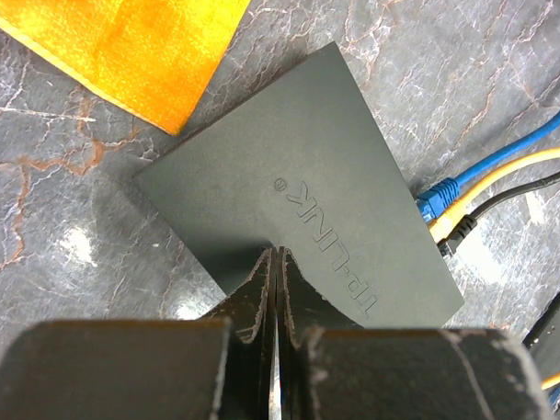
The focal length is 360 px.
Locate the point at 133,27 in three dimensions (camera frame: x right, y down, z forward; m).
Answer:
(-0.057, -0.071, 0.140)

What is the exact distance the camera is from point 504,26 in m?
0.218

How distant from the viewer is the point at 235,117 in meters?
0.139

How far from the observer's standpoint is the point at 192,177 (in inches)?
5.39

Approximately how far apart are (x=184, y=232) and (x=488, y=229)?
20.3 centimetres

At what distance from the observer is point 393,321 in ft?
0.606

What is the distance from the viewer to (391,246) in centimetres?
17.7

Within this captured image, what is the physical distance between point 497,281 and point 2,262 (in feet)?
0.934

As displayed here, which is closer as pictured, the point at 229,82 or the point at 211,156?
the point at 211,156

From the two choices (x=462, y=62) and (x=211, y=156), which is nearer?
(x=211, y=156)

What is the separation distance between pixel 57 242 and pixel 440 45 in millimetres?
216

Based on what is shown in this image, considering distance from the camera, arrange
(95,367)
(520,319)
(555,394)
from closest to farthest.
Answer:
(95,367)
(520,319)
(555,394)

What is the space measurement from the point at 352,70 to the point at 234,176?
0.089 meters

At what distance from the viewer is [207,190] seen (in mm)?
140

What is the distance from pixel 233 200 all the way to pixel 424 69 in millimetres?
136

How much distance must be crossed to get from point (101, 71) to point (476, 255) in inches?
9.40

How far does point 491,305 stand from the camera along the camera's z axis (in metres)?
0.251

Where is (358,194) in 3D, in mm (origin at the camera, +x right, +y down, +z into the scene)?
(36, -7, 166)

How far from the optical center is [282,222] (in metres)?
0.154

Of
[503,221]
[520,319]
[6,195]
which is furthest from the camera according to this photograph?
[520,319]

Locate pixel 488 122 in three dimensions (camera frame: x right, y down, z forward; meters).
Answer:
(0.131, -0.055, 0.224)

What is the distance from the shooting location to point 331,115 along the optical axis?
0.154 m

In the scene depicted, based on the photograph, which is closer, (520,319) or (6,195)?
(6,195)
